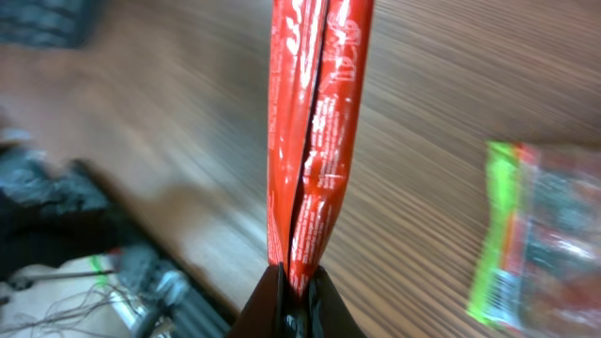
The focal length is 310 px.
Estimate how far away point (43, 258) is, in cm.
30.7
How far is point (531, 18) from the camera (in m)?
0.229
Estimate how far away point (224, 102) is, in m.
0.356
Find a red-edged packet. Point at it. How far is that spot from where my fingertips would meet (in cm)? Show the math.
Where the fingertips would meet: at (296, 280), depth ≈ 9.5 cm
Red-edged packet: at (320, 28), depth ≈ 7.1 cm
Ahead = object depth - fingertip depth = 7.1 - 9.5 = -2.4 cm
Right of the fingertips ≈ 0.6 cm
Down from the fingertips ≈ -6.7 cm
Total distance = √(ahead² + right² + down²) = √((-2.4)² + 0.6² + (-6.7)²) = 7.1 cm
